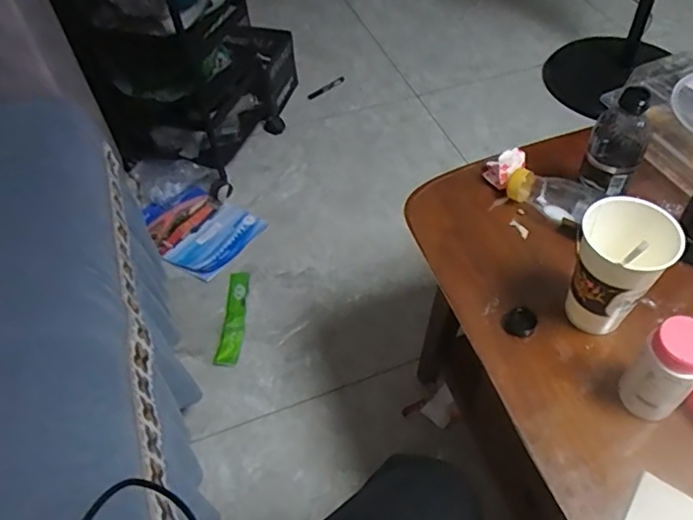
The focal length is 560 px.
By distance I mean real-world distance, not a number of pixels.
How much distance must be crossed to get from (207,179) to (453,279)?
0.94 m

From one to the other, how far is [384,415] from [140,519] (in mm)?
501

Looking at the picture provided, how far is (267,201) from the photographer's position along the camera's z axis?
1.37 m

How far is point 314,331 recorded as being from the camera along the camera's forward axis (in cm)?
113.1

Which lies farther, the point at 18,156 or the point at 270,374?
the point at 270,374

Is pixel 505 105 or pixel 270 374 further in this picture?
pixel 505 105

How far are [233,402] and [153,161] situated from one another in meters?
0.69

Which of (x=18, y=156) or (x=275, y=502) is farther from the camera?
(x=275, y=502)

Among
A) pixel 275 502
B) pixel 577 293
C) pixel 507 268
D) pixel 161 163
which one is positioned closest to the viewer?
pixel 577 293

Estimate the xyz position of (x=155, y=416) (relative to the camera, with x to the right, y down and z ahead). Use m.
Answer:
(-0.240, 0.198, 0.735)

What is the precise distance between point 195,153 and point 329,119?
1.330ft

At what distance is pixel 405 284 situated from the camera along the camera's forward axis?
115.5 centimetres

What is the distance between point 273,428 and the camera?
3.289 ft

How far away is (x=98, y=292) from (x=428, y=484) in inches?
19.22

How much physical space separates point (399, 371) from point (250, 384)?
278 mm

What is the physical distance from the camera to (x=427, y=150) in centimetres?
141.9

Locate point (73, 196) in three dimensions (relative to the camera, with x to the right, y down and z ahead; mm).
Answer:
(-378, -90, 811)

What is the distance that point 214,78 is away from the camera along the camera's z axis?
1.31 meters

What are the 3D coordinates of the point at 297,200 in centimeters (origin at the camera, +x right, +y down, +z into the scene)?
(-11.8, -14.8, 138.9)

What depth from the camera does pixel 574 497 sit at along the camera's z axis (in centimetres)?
47.2

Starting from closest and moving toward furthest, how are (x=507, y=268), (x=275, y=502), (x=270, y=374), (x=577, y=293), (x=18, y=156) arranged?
(x=577, y=293) → (x=507, y=268) → (x=18, y=156) → (x=275, y=502) → (x=270, y=374)

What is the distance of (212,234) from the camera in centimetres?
130.4

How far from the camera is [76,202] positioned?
81.6 cm
